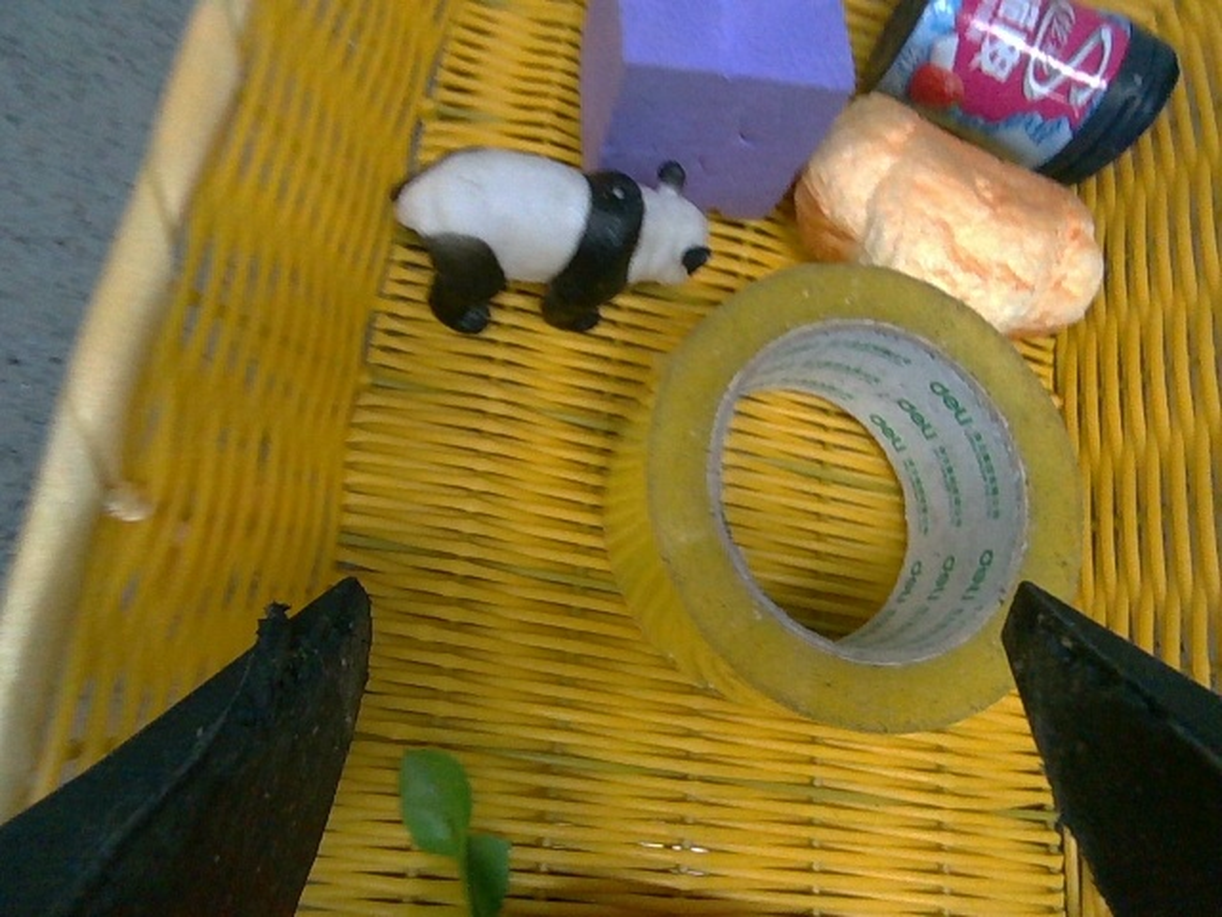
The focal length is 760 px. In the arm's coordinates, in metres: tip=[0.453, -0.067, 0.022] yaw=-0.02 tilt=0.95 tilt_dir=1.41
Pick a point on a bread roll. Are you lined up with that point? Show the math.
Bread roll: pixel (957, 222)
Going straight down, the gripper lands at: (563, 700)
Gap right in the image ≈ 0.089 m
Gap up in the image ≈ 0.115 m
Image right, in the arm's axes = (cos(yaw), sin(yaw)) = (cos(-0.02), sin(-0.02)) = (1.000, -0.020)
Image up, in the arm's axes = (-sin(yaw), cos(yaw)) = (0.020, 1.000)
Move = gap right × image right + gap up × image up = 0.089 × (1.000, -0.020) + 0.115 × (0.020, 1.000) = (0.091, 0.113) m
Goal = tip + move = (0.453, -0.067) + (0.091, 0.113) = (0.544, 0.046) m
Length of the move = √(0.091² + 0.113²) = 0.145 m
Lined up (within 0.02 m)? 0.145 ≥ 0.02, so no
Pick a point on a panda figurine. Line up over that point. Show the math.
Panda figurine: pixel (552, 230)
Going straight down, the gripper lands at: (563, 700)
Gap right in the image ≈ -0.015 m
Gap up in the image ≈ 0.101 m
Image right, in the arm's axes = (cos(yaw), sin(yaw)) = (cos(-0.02), sin(-0.02)) = (1.000, -0.020)
Image up, in the arm's axes = (-sin(yaw), cos(yaw)) = (0.020, 1.000)
Move = gap right × image right + gap up × image up = -0.015 × (1.000, -0.020) + 0.101 × (0.020, 1.000) = (-0.013, 0.101) m
Goal = tip + move = (0.453, -0.067) + (-0.013, 0.101) = (0.440, 0.034) m
Length of the move = √((-0.013)² + 0.101²) = 0.102 m
Lined up already (within 0.02 m)? 0.102 ≥ 0.02, so no
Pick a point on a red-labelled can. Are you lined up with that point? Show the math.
Red-labelled can: pixel (1032, 65)
Going straight down, the gripper lands at: (563, 700)
Gap right in the image ≈ 0.122 m
Gap up in the image ≈ 0.176 m
Image right, in the arm's axes = (cos(yaw), sin(yaw)) = (cos(-0.02), sin(-0.02)) = (1.000, -0.020)
Image up, in the arm's axes = (-sin(yaw), cos(yaw)) = (0.020, 1.000)
Move = gap right × image right + gap up × image up = 0.122 × (1.000, -0.020) + 0.176 × (0.020, 1.000) = (0.126, 0.174) m
Goal = tip + move = (0.453, -0.067) + (0.126, 0.174) = (0.579, 0.107) m
Length of the move = √(0.126² + 0.174²) = 0.215 m
Lined up (within 0.02 m)? 0.215 ≥ 0.02, so no
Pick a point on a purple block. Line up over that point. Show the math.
Purple block: pixel (715, 88)
Going straight down, the gripper lands at: (563, 700)
Gap right in the image ≈ 0.018 m
Gap up in the image ≈ 0.129 m
Image right, in the arm's axes = (cos(yaw), sin(yaw)) = (cos(-0.02), sin(-0.02)) = (1.000, -0.020)
Image up, in the arm's axes = (-sin(yaw), cos(yaw)) = (0.020, 1.000)
Move = gap right × image right + gap up × image up = 0.018 × (1.000, -0.020) + 0.129 × (0.020, 1.000) = (0.021, 0.129) m
Goal = tip + move = (0.453, -0.067) + (0.021, 0.129) = (0.474, 0.062) m
Length of the move = √(0.021² + 0.129²) = 0.131 m
Lined up already (within 0.02 m)? 0.131 ≥ 0.02, so no
